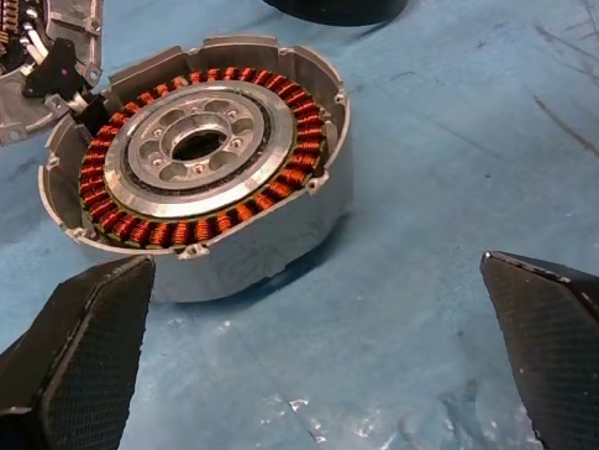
Input: In terms of distance from the camera, does the point at [240, 32] exceed the housing at [198, 168]? Answer yes or no.
Output: yes
Input: What depth would a depth sensor at the camera report for the point at [499, 184]? Round it. Tell me briefly.
Output: 0.16 meters.
Input: When you look at this photo, can you tell me which of the two, the point at [298, 158] or the point at [19, 348], is positioned farther away from the camera that took it? Answer in a sentence.
Output: The farther one is the point at [298, 158].
